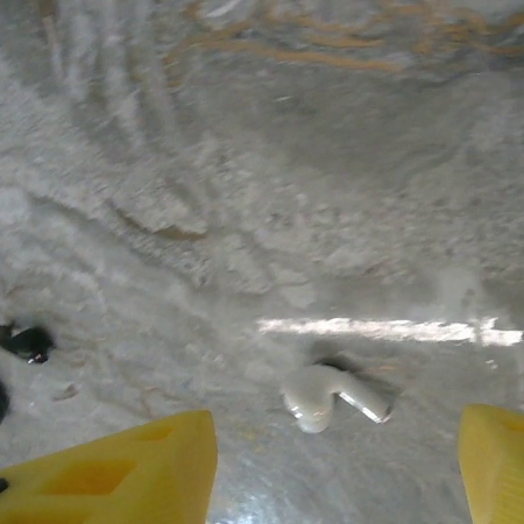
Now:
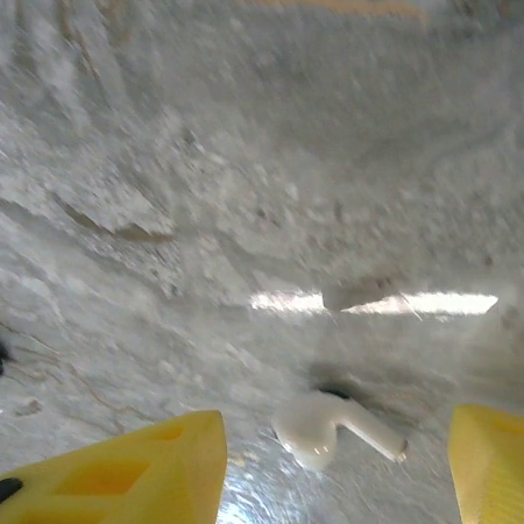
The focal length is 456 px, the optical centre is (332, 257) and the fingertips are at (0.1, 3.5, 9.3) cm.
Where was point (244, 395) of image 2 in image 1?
[257, 372]
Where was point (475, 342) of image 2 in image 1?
[443, 320]
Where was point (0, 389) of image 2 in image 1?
[42, 376]
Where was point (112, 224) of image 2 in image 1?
[155, 225]
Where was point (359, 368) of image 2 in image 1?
[352, 344]
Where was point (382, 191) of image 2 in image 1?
[369, 198]
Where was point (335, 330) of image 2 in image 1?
[333, 312]
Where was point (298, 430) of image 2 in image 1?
[301, 402]
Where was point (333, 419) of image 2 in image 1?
[331, 391]
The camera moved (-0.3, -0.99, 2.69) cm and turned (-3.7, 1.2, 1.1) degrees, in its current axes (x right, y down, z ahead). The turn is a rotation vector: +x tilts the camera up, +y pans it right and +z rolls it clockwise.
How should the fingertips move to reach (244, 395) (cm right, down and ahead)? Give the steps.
Same point in image 1: (257, 372)
Lens distortion: small
Without the rotation = (257, 372) rotated by (3.7, -1.2, -1.1) degrees = (250, 343)
Parallax in y = 343 - 395 = -52 px
Pixels from centre = 343 - 257 = 86 px
Depth = (focal length * move down - pixels from centre * move ahead) / parallax = (456 * (-0.99) - 86 * 2.69) / (-52) = (-451.44 - 231.34) / (-52) = -682.78 / (-52) = 13.1 cm
Right of the camera = (x - centre x) * depth / focal length = (244 - 332) * 13.1 / 456 = -2.5 cm
Down from the camera = (y - centre y) * depth / focal length = (395 - 257) * 13.1 / 456 = 4.0 cm
Offset = (right, down, depth) - fingertips = (-2.5, 4.0, 13.1) - (0.1, 3.5, 9.3) = (-2.6, 0.5, 3.8) cm
Between the fingers? no
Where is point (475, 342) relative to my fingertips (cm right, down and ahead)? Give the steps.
Same point in image 1: (443, 320)
Lens distortion: small
Without the rotation = (443, 320) rotated by (3.7, -1.2, -1.1) degrees = (433, 288)
Parallax in y = 288 - 342 = -54 px
Pixels from centre = 288 - 257 = 31 px
Depth = (focal length * move down - pixels from centre * move ahead) / parallax = (456 * (-0.99) - 31 * 2.69) / (-54) = (-451.44 - 83.39) / (-54) = -534.83 / (-54) = 9.9 cm
Right of the camera = (x - centre x) * depth / focal length = (475 - 332) * 9.9 / 456 = 3.1 cm
Down from the camera = (y - centre y) * depth / focal length = (342 - 257) * 9.9 / 456 = 1.8 cm
Offset = (right, down, depth) - fingertips = (3.1, 1.8, 9.9) - (0.1, 3.5, 9.3) = (3.0, -1.7, 0.6) cm
Between the fingers? maybe
